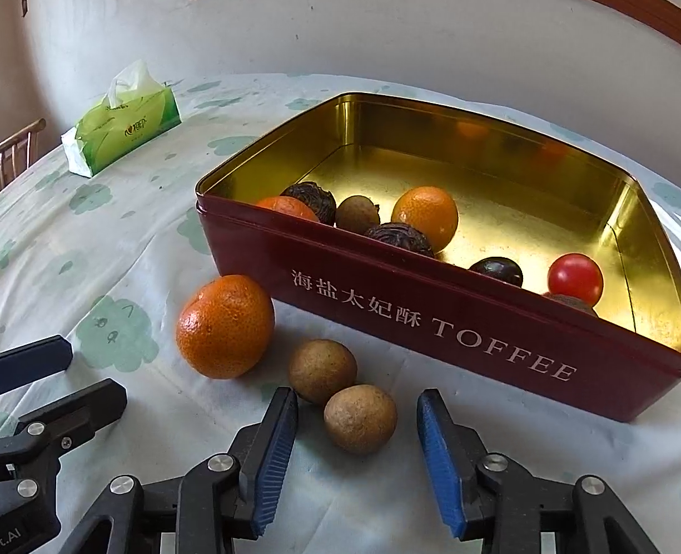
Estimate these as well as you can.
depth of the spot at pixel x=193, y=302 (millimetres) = 124
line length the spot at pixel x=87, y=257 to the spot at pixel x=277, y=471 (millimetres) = 211
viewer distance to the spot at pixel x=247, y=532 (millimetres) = 58
